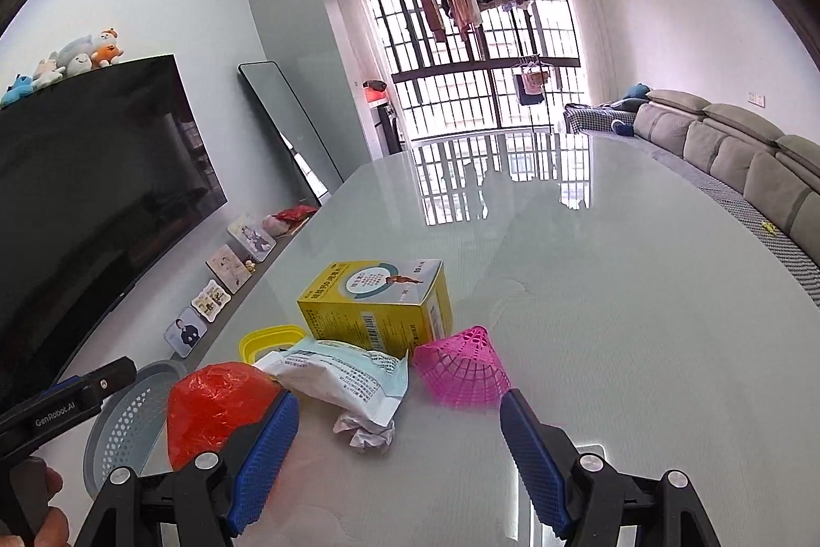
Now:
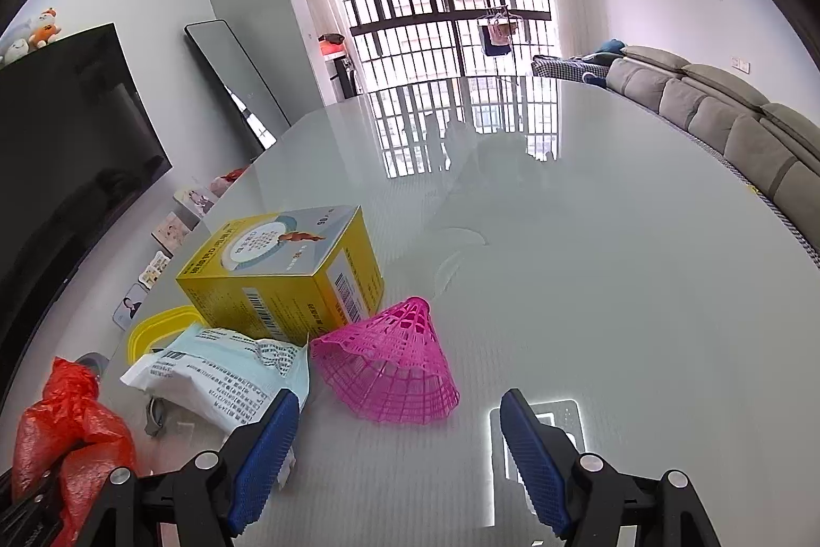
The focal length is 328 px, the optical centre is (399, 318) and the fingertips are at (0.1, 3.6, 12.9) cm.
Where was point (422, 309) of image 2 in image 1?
[484, 334]
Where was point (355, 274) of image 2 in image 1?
[439, 307]
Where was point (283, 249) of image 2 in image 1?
[393, 287]
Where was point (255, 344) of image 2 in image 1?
[367, 352]
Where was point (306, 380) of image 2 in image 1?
[406, 379]
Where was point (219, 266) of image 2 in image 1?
[338, 295]
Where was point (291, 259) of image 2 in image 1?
[401, 294]
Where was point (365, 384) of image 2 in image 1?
[444, 383]
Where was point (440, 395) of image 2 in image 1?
[496, 389]
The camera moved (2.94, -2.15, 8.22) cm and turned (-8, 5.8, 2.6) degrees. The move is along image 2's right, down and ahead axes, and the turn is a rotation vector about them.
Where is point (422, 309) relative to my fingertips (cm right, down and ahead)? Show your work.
Match in image 1: (484, 334)
Lens distortion: too large to triangulate
Depth by eye ~ 17.4 cm
Right of the camera = (x - centre x) * depth / focal length = (422 - 399) * 17.4 / 328 = 1.2 cm
Down from the camera = (y - centre y) * depth / focal length = (309 - 318) * 17.4 / 328 = -0.5 cm
From the fingertips = (right, down, depth) - fingertips = (1.2, -0.5, 17.4) - (0.1, 3.6, 12.9) = (1.1, -4.1, 4.5) cm
Would the fingertips close on that exact spot? no
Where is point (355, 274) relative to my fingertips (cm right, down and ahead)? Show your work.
Match in image 1: (439, 307)
Lens distortion: small
Without the rotation = (439, 307) rotated by (8, -5.8, -2.6) degrees = (404, 260)
Parallax in x = 404 - 355 = 49 px
Pixels from centre = 404 - 399 = 5 px
Depth = (focal length * move right - pixels from centre * move ahead) / parallax = (328 * 2.94 - 5 * 8.22) / 49 = (964.32 - 41.1) / 49 = 923.22 / 49 = 18.8 cm
Right of the camera = (x - centre x) * depth / focal length = (355 - 399) * 18.8 / 328 = -2.5 cm
Down from the camera = (y - centre y) * depth / focal length = (274 - 318) * 18.8 / 328 = -2.5 cm
From the fingertips = (right, down, depth) - fingertips = (-2.5, -2.5, 18.8) - (0.1, 3.6, 12.9) = (-2.6, -6.1, 5.9) cm
Would the fingertips close on that exact spot? no
